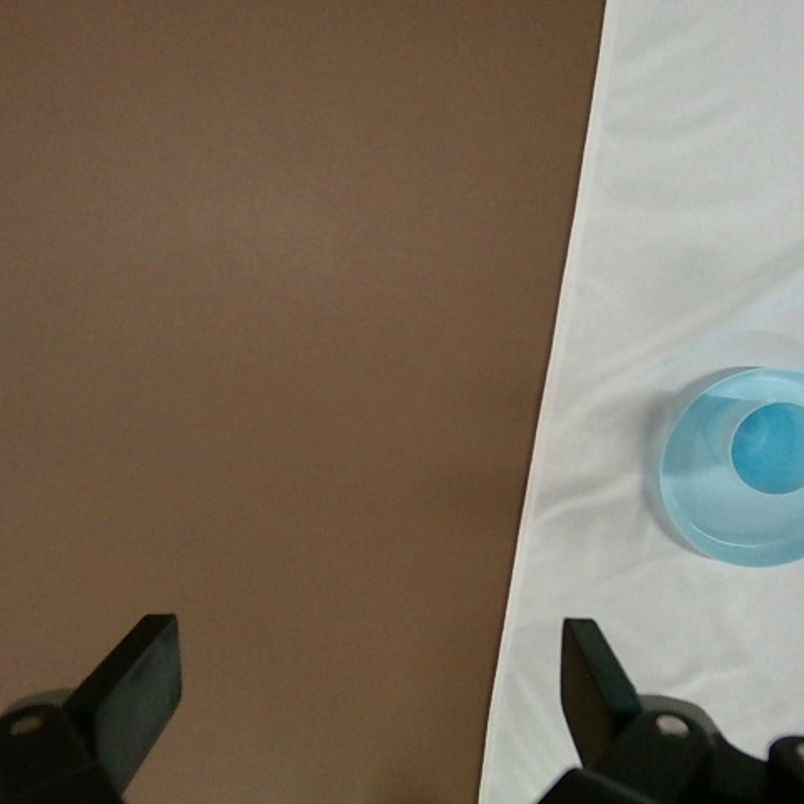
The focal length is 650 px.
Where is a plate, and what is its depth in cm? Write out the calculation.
Location: (706, 505)
Opposite edges: (764, 369), (764, 566)
Size in pixels = 566 - 369 = 197 px
Actual size ≈ 18.7 cm
Distance = focal length * actual size / size in pixels = 650 * 18.7 / 197 = 61.7 cm
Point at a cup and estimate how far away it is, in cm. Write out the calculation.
Location: (778, 449)
Opposite edges: (764, 369), (764, 565)
Size in pixels = 565 - 369 = 196 px
Actual size ≈ 18.5 cm
Distance = focal length * actual size / size in pixels = 650 * 18.5 / 196 = 61.4 cm
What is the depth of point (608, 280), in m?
0.58
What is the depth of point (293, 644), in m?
0.66
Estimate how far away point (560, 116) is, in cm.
55.9
